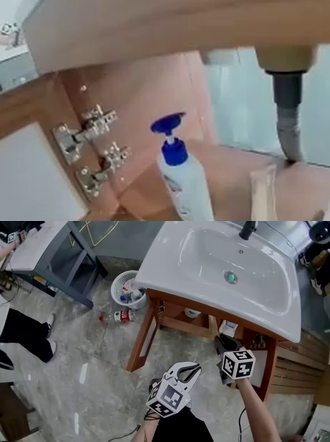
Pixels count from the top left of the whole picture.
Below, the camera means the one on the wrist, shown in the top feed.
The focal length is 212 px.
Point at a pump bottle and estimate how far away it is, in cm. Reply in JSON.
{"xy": [184, 177], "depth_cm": 25.2}
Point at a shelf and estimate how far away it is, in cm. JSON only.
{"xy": [225, 169], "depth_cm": 39.7}
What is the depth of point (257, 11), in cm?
6.8
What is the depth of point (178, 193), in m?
0.266
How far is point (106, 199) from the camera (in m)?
0.353
